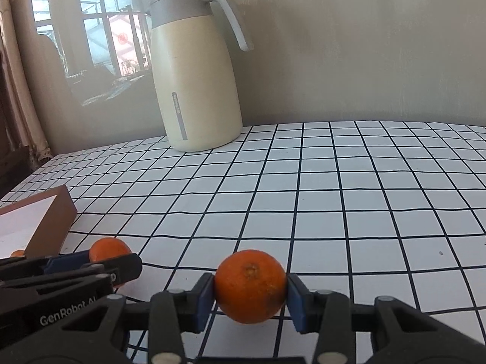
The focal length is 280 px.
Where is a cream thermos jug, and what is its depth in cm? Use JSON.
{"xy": [195, 85], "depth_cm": 37.9}
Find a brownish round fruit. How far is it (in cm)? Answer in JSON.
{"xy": [249, 279], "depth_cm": 12.4}
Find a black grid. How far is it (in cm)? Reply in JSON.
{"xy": [443, 218], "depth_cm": 22.2}
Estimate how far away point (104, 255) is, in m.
0.18
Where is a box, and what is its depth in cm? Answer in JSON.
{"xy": [42, 230], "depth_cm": 24.0}
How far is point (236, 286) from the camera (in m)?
0.12
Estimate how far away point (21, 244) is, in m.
0.29
